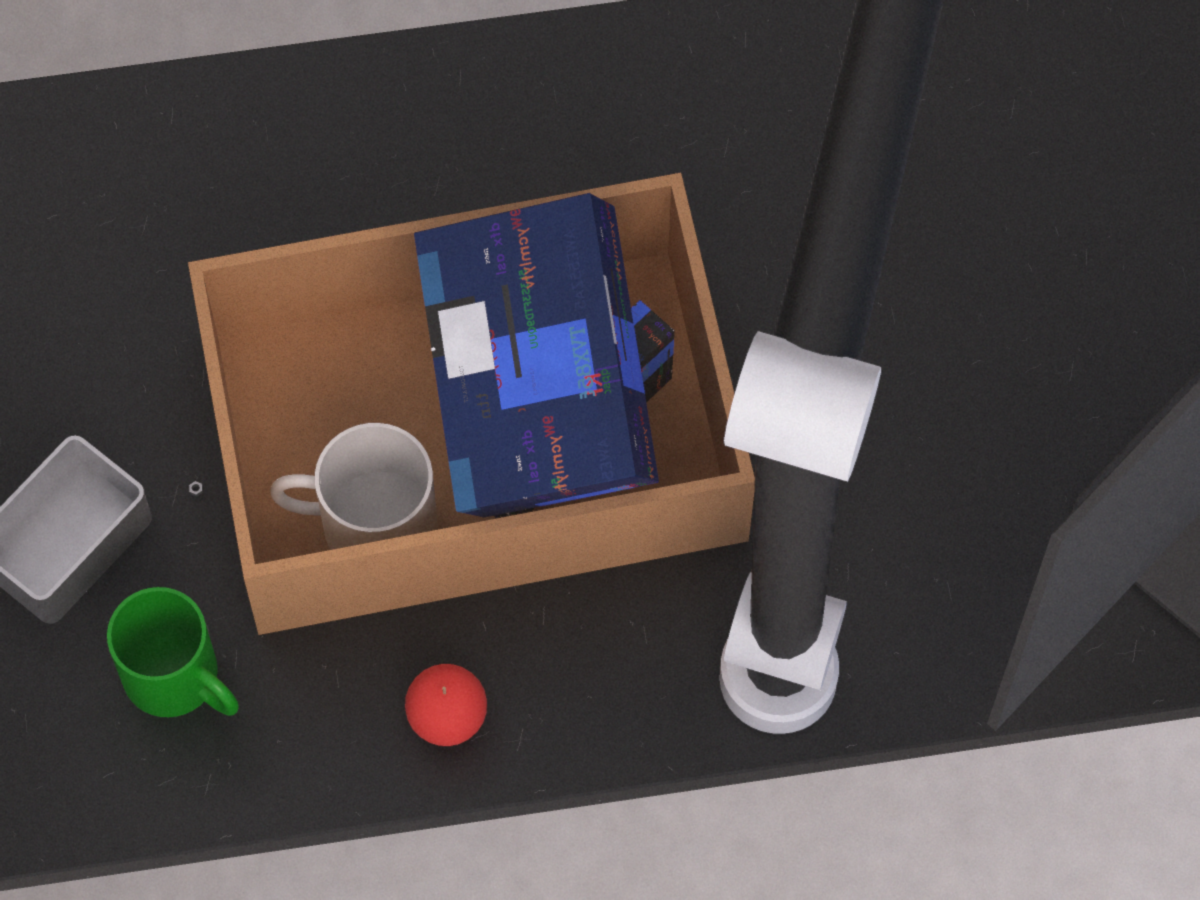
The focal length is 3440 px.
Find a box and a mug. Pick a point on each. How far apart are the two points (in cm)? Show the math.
Box: pixel (535, 356), depth: about 249.1 cm
Mug: pixel (166, 654), depth: about 259.4 cm
Offset in the image plane: about 35.7 cm
Depth offset = 259.4 - 249.1 = 10.3 cm
Distance = sqrt(offset in the image plane^2 + depth offset^2) = sqrt(35.7^2 + 10.3^2) = 37.2 cm
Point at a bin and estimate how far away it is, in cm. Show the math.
Pixel: (67, 528)
Opposite edges: (19, 487), (106, 569)
Apparent size = sqrt((106 - 19)^2 + (569 - 487)^2) = 120 px
True size: about 9.0 cm
Depth = focal length * true size / apparent size = 3440 * 9.0 / 120 = 258.0 cm
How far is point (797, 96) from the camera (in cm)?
278.6
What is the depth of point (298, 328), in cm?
270.1
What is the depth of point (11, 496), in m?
2.592
